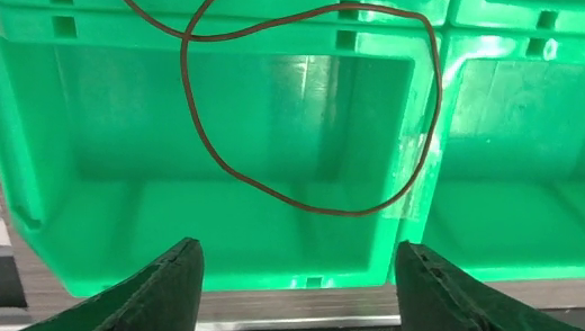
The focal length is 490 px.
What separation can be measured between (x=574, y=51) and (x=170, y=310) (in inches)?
6.47

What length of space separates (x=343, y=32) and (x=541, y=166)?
0.640 feet

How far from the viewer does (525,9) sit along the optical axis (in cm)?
16.5

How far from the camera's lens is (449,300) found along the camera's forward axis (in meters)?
0.092

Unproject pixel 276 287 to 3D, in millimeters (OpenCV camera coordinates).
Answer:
(-7, 56, 221)

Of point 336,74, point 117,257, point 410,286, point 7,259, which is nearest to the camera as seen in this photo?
point 410,286

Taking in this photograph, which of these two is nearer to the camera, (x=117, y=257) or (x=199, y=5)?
(x=199, y=5)

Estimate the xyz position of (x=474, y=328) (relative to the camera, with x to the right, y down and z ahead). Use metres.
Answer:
(0.030, 0.027, 0.078)

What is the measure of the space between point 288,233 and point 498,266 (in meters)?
0.104

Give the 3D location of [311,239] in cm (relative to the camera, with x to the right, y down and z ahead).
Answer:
(0.9, 3.6, 23.8)

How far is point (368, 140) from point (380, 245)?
49 millimetres

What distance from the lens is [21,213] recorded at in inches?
9.12

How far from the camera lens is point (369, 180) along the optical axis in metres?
0.221

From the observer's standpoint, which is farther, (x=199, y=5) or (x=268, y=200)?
(x=268, y=200)

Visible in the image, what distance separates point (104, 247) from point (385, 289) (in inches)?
7.79

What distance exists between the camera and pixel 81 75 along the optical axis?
0.242 metres

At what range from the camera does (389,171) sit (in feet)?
0.638

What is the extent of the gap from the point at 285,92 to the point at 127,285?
16.8 cm

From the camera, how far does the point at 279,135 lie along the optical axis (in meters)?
0.268

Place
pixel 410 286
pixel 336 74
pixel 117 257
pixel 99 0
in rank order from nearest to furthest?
pixel 410 286
pixel 99 0
pixel 117 257
pixel 336 74

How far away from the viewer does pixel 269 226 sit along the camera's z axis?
24.5 centimetres

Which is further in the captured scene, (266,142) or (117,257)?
(266,142)

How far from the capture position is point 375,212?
0.207m
